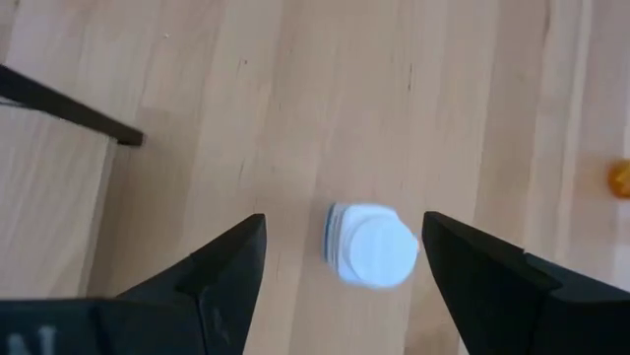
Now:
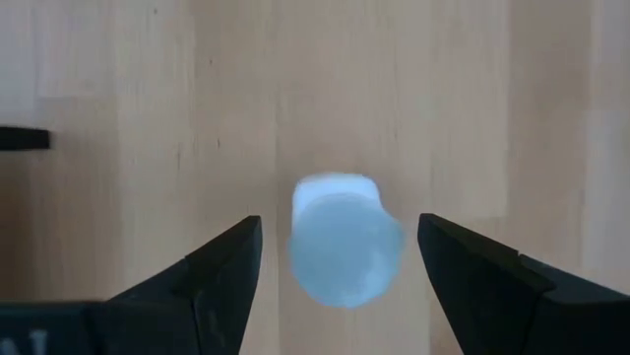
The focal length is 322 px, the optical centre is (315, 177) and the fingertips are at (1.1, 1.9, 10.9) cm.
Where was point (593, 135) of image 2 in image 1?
[528, 207]
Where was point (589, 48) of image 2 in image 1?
[531, 149]
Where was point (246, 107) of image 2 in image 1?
[300, 143]
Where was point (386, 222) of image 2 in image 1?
[402, 237]
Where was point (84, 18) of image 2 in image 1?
[190, 56]
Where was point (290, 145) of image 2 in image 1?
[328, 178]
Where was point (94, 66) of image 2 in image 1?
[190, 92]
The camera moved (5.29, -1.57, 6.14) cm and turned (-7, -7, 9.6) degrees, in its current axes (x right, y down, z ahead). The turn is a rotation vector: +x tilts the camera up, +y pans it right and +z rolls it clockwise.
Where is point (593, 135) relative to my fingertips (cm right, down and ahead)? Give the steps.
Same point in image 1: (528, 207)
Lens distortion: small
With the camera's turn undone = (528, 207) rotated by (7, 7, -9.6) degrees = (589, 126)
Disparity in y = 126 - 135 = -9 px, too small to triangulate
Depth ≈ 19.0 cm
Right of the camera ≈ 16.6 cm
Down from the camera ≈ -2.5 cm
From the fingertips = (right, down, depth) - fingertips = (16.6, -2.5, 19.0) - (1.1, 1.9, 10.9) = (15.5, -4.4, 8.1) cm
Between the fingers? no
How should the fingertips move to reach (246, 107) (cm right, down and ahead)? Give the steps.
Same point in image 1: (300, 143)
Lens distortion: small
With the camera's turn undone = (300, 143) rotated by (7, 7, -9.6) degrees = (330, 102)
Disparity in x = 330 - 246 = 84 px
Pixels from centre = 330 - 315 = 15 px
Depth = (focal length * move right - pixels from centre * move ahead) / disparity = (322 * 5.29 - 15 * 6.14) / 84 = (1703.38 - 92.1) / 84 = 1611.28 / 84 = 19.2 cm
Right of the camera = (x - centre x) * depth / focal length = (246 - 315) * 19.2 / 322 = -4.1 cm
Down from the camera = (y - centre y) * depth / focal length = (107 - 177) * 19.2 / 322 = -4.2 cm
From the fingertips = (right, down, depth) - fingertips = (-4.1, -4.2, 19.2) - (1.1, 1.9, 10.9) = (-5.2, -6.1, 8.3) cm
Between the fingers? no
